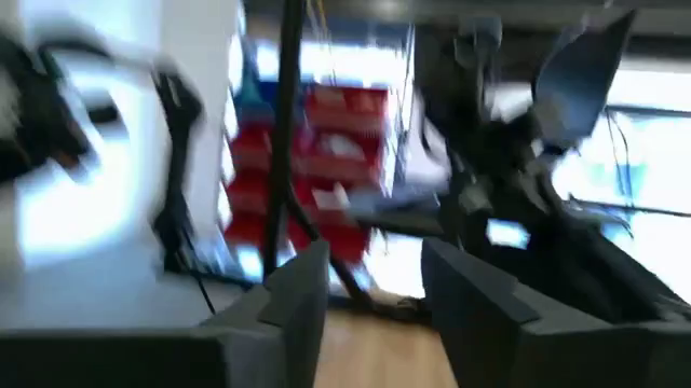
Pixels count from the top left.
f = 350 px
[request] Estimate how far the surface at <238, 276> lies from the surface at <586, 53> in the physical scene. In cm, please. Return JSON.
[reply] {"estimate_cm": 104.1}
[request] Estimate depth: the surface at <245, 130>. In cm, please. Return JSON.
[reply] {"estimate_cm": 155.3}
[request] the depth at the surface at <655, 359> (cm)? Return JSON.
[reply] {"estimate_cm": 3.6}
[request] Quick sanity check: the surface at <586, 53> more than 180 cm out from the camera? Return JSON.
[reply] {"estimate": false}
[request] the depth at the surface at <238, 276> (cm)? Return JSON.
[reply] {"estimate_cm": 75.2}
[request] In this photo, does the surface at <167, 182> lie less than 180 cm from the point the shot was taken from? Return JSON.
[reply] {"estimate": true}
